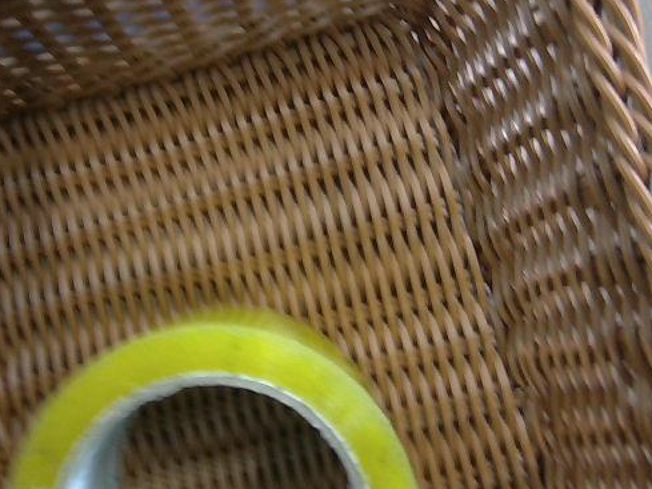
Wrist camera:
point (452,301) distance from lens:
21 centimetres
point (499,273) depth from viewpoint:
21 centimetres
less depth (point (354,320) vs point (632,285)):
Point (632,285)
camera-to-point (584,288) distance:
18 centimetres
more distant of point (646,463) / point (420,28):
Point (420,28)
